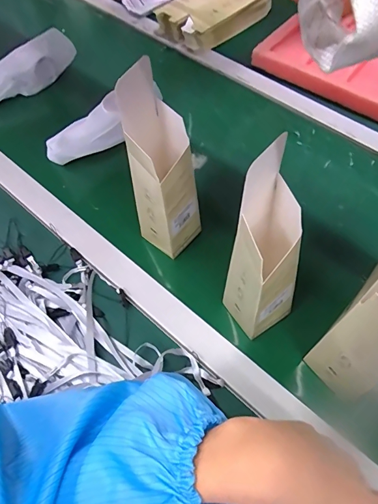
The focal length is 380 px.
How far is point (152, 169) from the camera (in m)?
0.401
